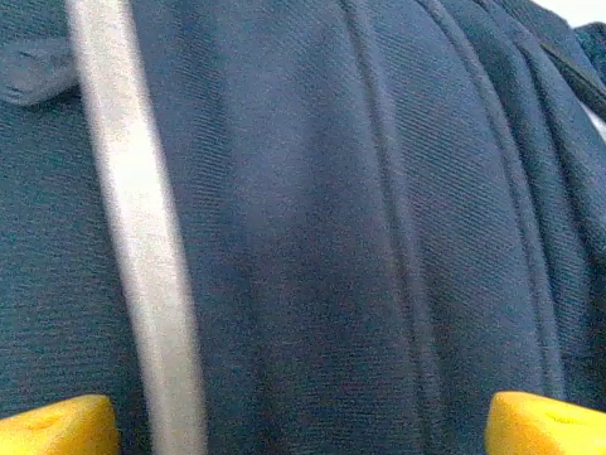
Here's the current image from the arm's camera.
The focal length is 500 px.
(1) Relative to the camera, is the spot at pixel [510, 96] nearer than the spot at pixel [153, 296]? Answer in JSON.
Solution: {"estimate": false}
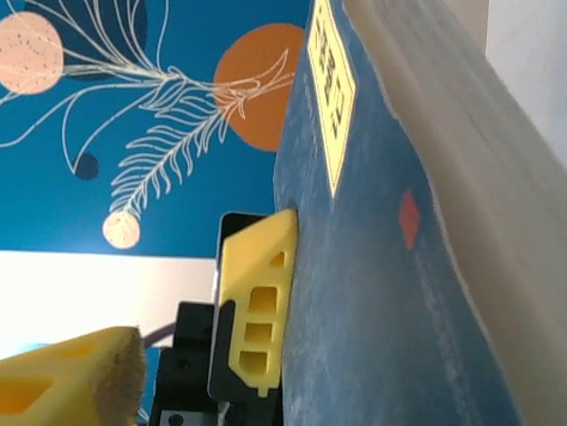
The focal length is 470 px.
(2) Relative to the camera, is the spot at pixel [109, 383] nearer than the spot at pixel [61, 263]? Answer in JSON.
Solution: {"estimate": true}
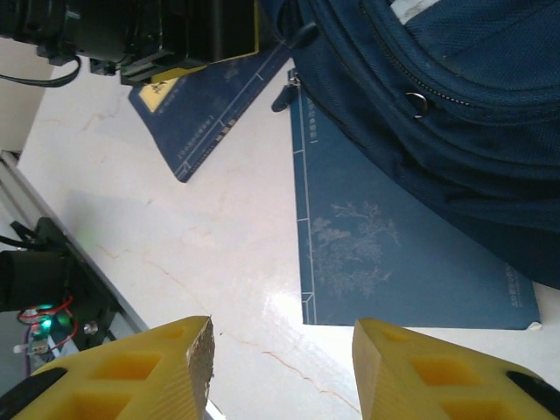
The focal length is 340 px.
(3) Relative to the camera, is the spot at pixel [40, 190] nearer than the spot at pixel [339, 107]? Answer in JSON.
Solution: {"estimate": false}
